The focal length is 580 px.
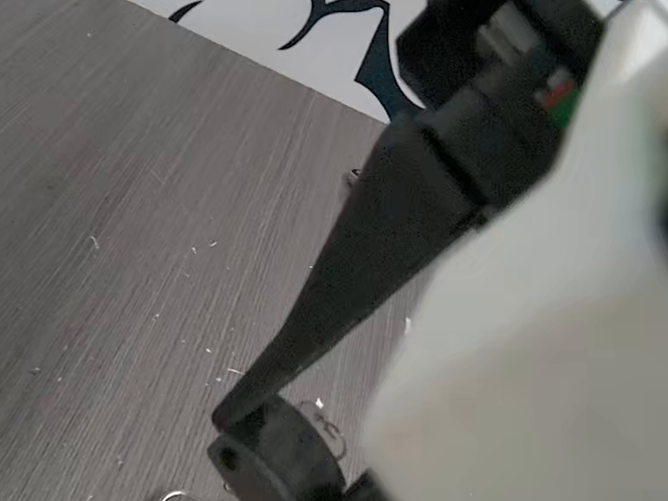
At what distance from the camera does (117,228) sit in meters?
0.418

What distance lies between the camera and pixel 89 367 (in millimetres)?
332

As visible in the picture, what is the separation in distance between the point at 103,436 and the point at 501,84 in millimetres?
285

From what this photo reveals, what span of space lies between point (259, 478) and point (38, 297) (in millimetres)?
283

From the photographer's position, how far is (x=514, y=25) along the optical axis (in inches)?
4.18

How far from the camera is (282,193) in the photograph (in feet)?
1.723

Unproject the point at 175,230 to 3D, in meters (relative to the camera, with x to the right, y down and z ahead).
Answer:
(-0.124, -0.013, 0.441)

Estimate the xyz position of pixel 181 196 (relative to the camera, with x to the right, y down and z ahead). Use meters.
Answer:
(-0.126, -0.040, 0.470)

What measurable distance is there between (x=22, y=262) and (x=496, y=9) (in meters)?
0.349

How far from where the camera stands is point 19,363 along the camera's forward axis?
315 millimetres

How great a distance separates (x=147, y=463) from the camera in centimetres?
30.7

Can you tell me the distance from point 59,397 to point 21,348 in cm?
4.0

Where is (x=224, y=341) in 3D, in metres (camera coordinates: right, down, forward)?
(-0.076, 0.059, 0.389)

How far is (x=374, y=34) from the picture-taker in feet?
2.294

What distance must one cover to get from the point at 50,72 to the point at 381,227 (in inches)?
19.84

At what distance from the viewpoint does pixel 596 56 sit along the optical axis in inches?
3.92

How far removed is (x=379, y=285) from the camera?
109mm

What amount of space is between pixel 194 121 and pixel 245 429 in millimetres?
453
